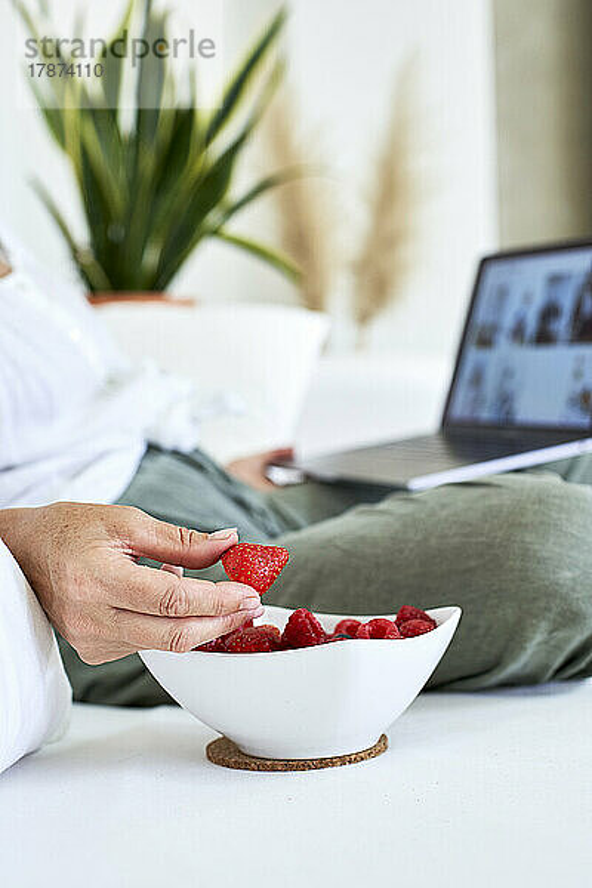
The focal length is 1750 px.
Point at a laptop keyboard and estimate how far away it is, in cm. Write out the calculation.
Pixel: (462, 447)
Edge pixels: (376, 452), (564, 440)
Apparent size = sqrt((564 - 376)^2 + (452 - 440)^2) = 188 px
True size ≈ 17.0 cm
Depth = focal length * true size / apparent size = 1750 * 17.0 / 188 = 158.2 cm
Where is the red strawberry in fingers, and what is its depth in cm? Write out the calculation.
Pixel: (255, 564)
Edge pixels: (222, 563), (284, 566)
Apparent size = sqrt((284 - 222)^2 + (566 - 563)^2) = 62 px
True size ≈ 3.3 cm
Depth = focal length * true size / apparent size = 1750 * 3.3 / 62 = 93.1 cm
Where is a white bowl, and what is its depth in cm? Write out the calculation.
Pixel: (304, 687)
Edge pixels: (179, 702), (431, 672)
Apparent size = sqrt((431 - 179)^2 + (702 - 672)^2) = 254 px
True size ≈ 13.4 cm
Depth = focal length * true size / apparent size = 1750 * 13.4 / 254 = 92.3 cm
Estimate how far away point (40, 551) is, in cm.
95.5
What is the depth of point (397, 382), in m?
2.065
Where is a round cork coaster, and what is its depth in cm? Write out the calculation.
Pixel: (259, 764)
Edge pixels: (209, 758), (385, 751)
Apparent size = sqrt((385 - 209)^2 + (758 - 751)^2) = 176 px
True size ≈ 9.7 cm
Depth = focal length * true size / apparent size = 1750 * 9.7 / 176 = 96.4 cm
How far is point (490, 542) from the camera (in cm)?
110.1
